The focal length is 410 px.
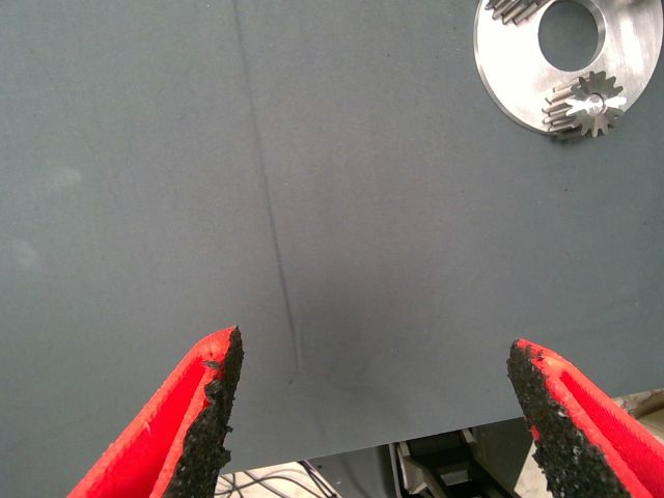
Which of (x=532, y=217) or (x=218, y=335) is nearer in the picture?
(x=218, y=335)

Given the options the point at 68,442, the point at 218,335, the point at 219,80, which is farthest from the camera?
the point at 68,442

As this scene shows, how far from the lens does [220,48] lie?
265 millimetres

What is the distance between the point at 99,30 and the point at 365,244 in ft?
0.731

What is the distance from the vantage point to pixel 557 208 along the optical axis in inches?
12.03

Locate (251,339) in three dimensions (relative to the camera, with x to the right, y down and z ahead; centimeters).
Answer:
(-6.3, 6.2, 29.3)

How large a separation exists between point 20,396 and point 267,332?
0.178 m

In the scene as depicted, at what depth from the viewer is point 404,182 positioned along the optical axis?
0.952 ft

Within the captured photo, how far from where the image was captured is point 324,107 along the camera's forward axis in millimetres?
277

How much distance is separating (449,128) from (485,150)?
3.1 cm

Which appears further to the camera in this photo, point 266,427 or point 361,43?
point 266,427

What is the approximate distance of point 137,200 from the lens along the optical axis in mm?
272

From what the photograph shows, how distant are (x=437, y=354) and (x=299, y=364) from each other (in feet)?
0.346

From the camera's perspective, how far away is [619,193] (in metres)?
0.309

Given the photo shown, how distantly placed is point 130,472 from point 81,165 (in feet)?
0.862

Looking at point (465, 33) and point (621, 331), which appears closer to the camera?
point (465, 33)

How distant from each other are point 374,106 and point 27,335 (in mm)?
288

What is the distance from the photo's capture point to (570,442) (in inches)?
2.90

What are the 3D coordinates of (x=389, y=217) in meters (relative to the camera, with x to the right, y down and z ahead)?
(0.036, -0.027, 0.292)

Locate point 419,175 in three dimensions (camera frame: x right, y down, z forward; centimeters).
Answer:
(5.8, -5.6, 29.1)

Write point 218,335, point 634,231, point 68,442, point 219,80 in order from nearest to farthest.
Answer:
point 218,335 → point 219,80 → point 68,442 → point 634,231

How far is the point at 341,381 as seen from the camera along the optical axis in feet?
1.001

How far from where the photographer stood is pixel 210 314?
288 mm
